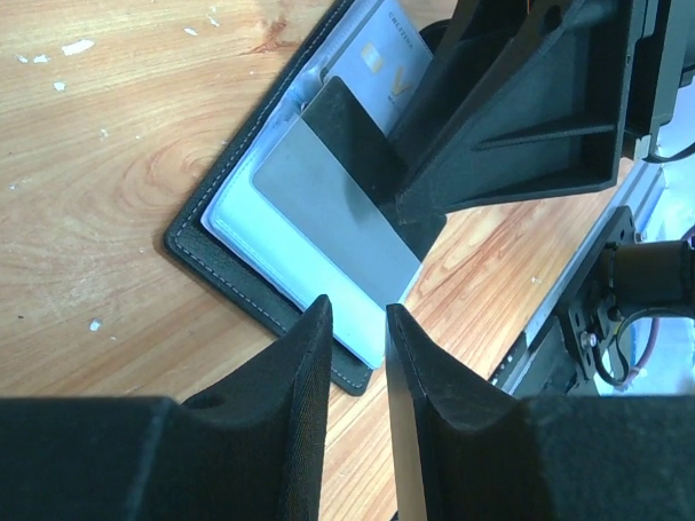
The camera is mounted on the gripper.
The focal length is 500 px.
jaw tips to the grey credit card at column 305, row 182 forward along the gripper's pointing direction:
5.0 cm
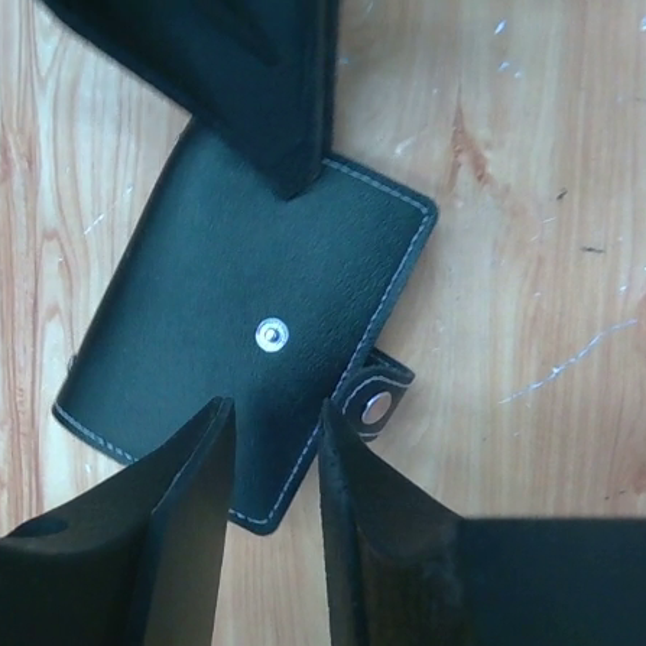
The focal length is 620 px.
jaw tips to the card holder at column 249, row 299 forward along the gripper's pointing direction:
3.4 cm
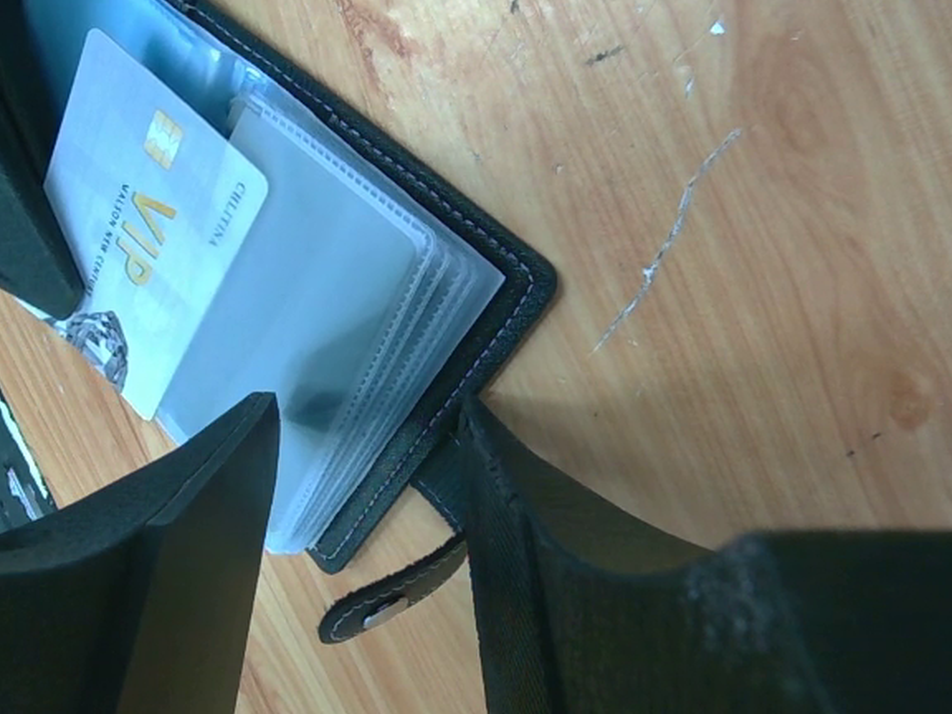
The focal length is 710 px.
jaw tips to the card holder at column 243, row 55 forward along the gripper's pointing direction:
5.8 cm
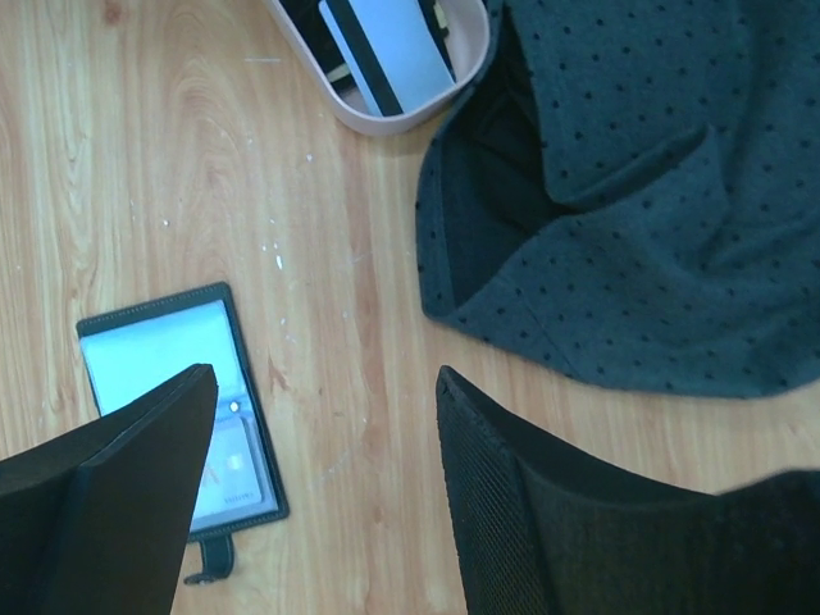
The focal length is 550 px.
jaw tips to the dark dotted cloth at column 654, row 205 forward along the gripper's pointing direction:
13.8 cm
